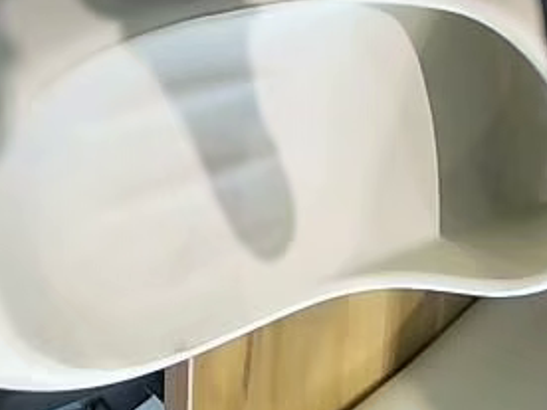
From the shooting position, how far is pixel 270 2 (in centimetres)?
13.3

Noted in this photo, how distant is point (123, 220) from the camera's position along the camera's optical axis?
160mm

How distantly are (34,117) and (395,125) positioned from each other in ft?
0.365

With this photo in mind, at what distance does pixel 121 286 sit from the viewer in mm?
160

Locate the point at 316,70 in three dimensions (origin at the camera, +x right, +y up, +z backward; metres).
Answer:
(0.012, 0.039, -0.176)

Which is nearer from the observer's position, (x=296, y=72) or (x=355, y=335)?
(x=296, y=72)

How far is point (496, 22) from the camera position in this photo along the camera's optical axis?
15.1 centimetres

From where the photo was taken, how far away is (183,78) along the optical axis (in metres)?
0.156

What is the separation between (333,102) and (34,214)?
8.9 centimetres

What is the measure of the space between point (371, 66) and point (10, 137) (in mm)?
105

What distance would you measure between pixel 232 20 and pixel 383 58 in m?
0.062

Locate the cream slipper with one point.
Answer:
(187, 177)

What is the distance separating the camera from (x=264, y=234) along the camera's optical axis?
18.2 centimetres

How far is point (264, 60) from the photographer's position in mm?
166

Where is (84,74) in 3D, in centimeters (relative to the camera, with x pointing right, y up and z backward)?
(-4.2, 3.0, -13.8)

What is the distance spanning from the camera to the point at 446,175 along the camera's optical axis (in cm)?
20.9
